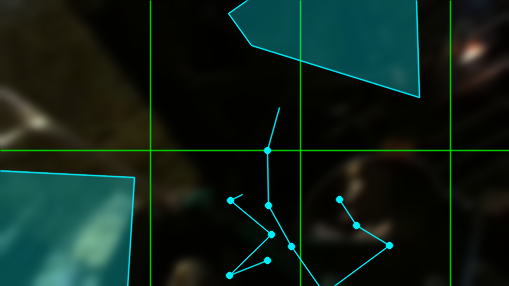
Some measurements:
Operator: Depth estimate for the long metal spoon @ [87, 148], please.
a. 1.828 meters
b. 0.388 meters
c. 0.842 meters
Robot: b
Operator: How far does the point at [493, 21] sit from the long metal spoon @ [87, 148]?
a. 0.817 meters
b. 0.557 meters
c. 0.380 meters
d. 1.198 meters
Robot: b
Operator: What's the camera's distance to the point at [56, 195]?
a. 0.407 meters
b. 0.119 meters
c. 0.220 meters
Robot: a
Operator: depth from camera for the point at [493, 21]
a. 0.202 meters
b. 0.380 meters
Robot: b
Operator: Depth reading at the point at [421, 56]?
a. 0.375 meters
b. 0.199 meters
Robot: a
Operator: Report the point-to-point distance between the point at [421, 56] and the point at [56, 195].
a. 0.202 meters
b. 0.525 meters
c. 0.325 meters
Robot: b
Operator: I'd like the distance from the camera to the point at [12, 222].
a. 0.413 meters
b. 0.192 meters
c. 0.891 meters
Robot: a
